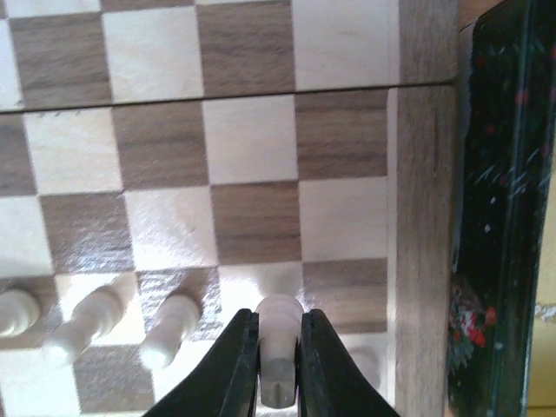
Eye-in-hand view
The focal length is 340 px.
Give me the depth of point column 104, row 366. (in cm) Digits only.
13.1

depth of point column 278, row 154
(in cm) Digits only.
11.5

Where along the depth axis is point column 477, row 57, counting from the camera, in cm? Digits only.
11.2

